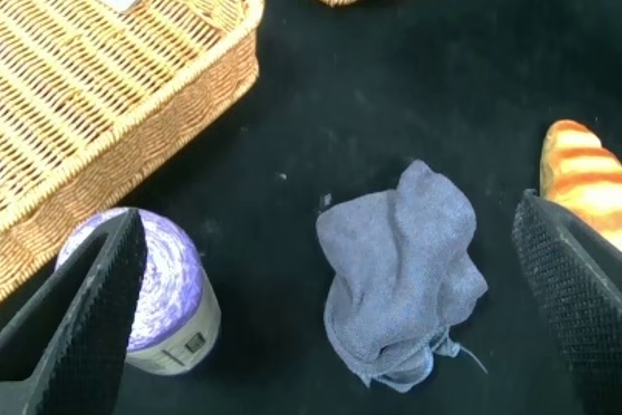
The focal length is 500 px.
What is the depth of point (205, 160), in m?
0.352
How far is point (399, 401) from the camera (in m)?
0.304
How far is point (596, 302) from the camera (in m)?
0.089
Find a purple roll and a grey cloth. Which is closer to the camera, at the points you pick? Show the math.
Purple roll: pixel (177, 316), depth ≈ 20.7 cm
Grey cloth: pixel (396, 234), depth ≈ 29.0 cm
Depths: 20.7 < 29.0
Answer: purple roll
